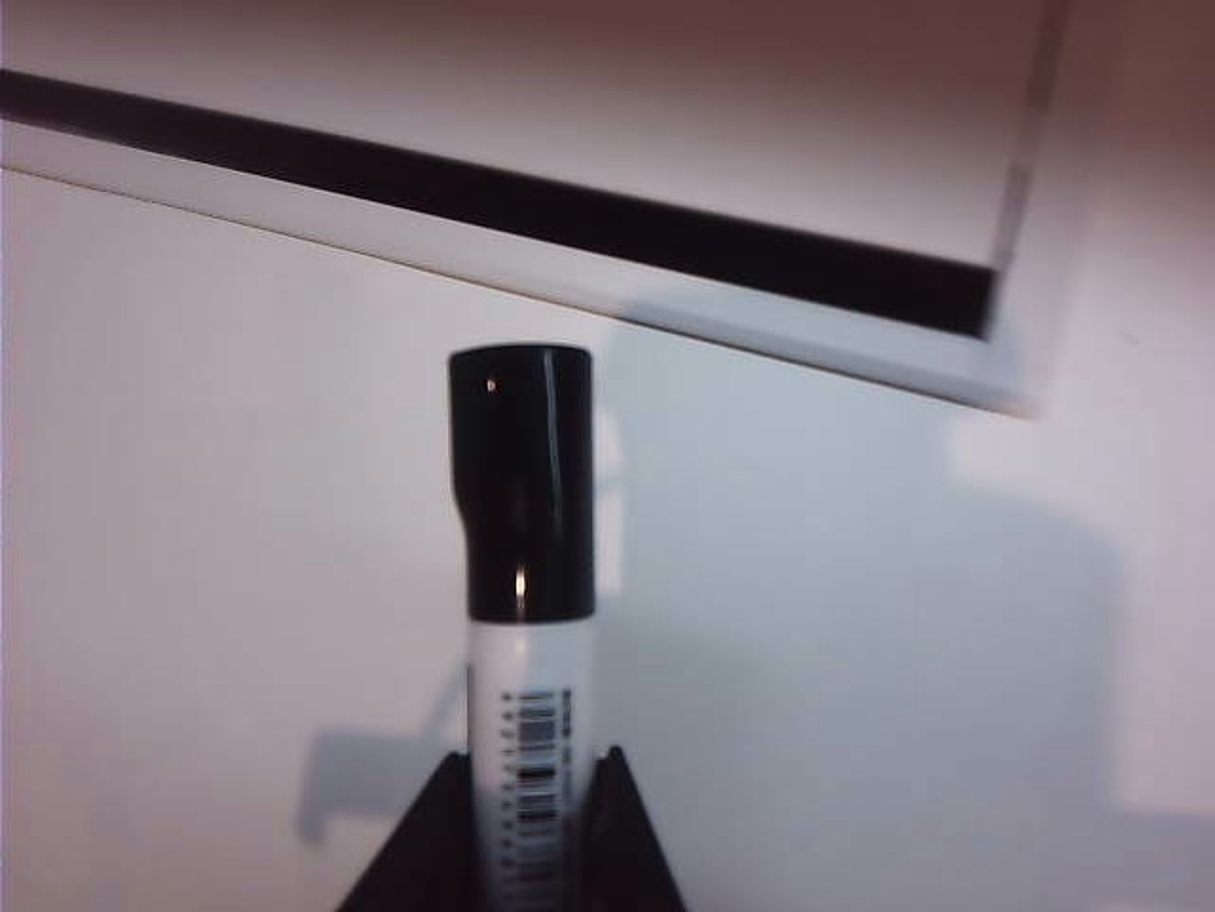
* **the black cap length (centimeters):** 3.1
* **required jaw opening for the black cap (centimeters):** 1.6
